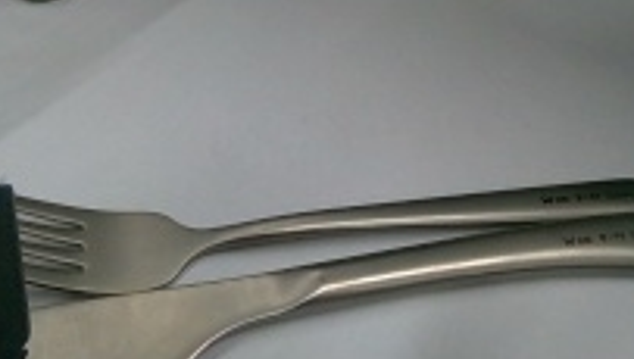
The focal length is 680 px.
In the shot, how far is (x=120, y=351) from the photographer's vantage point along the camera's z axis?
14.5 cm

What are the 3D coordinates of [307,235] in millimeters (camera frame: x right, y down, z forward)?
(-3, 14, 173)

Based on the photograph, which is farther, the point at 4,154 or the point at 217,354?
the point at 4,154

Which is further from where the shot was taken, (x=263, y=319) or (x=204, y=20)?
(x=204, y=20)

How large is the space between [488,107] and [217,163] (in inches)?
3.54

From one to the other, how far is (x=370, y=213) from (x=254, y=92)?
5.6 centimetres

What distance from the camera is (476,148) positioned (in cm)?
20.5

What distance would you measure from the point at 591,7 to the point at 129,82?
17.7 centimetres

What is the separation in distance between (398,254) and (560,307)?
4.3 centimetres

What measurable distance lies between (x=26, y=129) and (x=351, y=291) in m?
0.10

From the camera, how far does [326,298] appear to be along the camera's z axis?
16.1 centimetres

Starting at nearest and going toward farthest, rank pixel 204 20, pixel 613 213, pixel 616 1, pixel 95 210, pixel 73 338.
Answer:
pixel 73 338 → pixel 95 210 → pixel 613 213 → pixel 204 20 → pixel 616 1

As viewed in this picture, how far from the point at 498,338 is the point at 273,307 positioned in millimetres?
54

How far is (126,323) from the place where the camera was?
149 mm

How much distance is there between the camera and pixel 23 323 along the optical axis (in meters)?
0.08

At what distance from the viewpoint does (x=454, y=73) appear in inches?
8.88

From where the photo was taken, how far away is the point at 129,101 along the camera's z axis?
19.7 cm

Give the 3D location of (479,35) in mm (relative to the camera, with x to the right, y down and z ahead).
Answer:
(57, -51, 241)

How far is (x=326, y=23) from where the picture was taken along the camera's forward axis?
0.23 meters

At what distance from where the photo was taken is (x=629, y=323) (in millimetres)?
172

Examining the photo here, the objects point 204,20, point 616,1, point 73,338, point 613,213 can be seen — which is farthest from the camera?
point 616,1

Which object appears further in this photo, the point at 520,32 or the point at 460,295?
the point at 520,32

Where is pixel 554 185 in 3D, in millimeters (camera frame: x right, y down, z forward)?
(67, 2, 195)
